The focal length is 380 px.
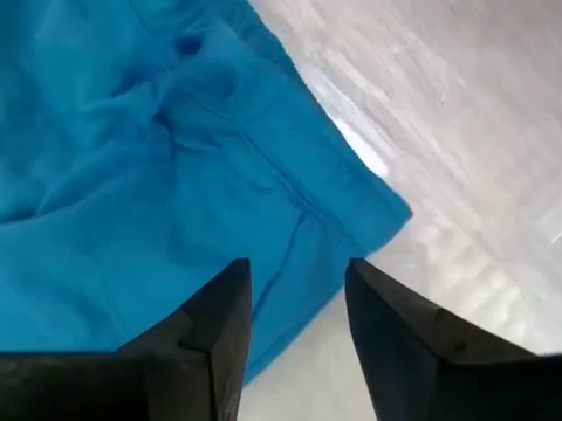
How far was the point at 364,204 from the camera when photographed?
0.19 m

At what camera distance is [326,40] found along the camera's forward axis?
0.20 meters

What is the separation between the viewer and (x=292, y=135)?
0.625ft

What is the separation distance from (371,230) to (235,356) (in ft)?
0.40

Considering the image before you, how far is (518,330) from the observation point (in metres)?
0.18

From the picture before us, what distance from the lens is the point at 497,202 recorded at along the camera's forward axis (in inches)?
7.35

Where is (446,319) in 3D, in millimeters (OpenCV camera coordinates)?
(30, 20, 71)

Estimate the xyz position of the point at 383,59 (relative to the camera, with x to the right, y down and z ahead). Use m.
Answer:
(0.051, -0.076, 0.193)

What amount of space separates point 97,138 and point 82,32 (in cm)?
5.8

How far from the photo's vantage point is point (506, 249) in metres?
0.19

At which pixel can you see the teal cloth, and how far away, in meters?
(120, 186), 0.196 meters

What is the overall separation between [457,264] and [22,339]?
0.760ft

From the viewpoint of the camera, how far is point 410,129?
0.19 m

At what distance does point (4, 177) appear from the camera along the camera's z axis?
19.6 cm

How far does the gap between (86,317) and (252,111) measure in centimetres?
14.0
